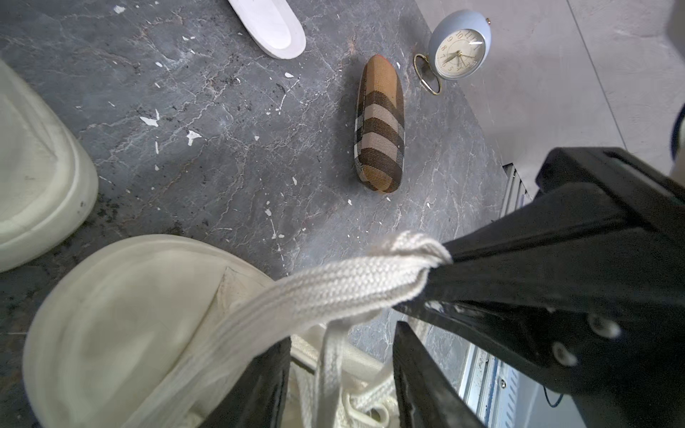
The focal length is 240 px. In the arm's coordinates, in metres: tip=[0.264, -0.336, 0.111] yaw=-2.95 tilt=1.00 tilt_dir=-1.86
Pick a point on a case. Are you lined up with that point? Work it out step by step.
Case: at (379, 122)
Spot straight below the gripper: (263, 325)
Error right in the image ≈ 0.083 m
Error up in the image ≈ 0.172 m
Image right, in the arm's axes = (cos(yaw), sin(yaw)) = (cos(-2.95), sin(-2.95)) = (-0.982, -0.190)
Image up, in the arm's axes = (-sin(yaw), cos(yaw)) = (0.190, -0.982)
Move = error right · image right + error up · image up = 0.083 · (-0.982, -0.190) + 0.172 · (0.190, -0.982) = (-0.049, -0.185) m
New position = tip + move = (0.264, -0.336) + (-0.049, -0.185) = (0.215, -0.521) m
Distance to move = √((-0.049)² + (-0.185)²) = 0.191 m
Lined up (within 0.02 m)? 0.191 ≥ 0.02, so no
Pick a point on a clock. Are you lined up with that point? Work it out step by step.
Clock: at (459, 48)
Spot straight below the gripper: (263, 325)
Error right in the image ≈ 0.231 m
Error up in the image ≈ 0.346 m
Image right, in the arm's axes = (cos(yaw), sin(yaw)) = (cos(-2.95), sin(-2.95)) = (-0.982, -0.190)
Image up, in the arm's axes = (-sin(yaw), cos(yaw)) = (0.190, -0.982)
Move = error right · image right + error up · image up = 0.231 · (-0.982, -0.190) + 0.346 · (0.190, -0.982) = (-0.161, -0.384) m
New position = tip + move = (0.264, -0.336) + (-0.161, -0.384) = (0.103, -0.720) m
Distance to move = √((-0.161)² + (-0.384)²) = 0.416 m
Lined up (within 0.02 m)? 0.416 ≥ 0.02, so no
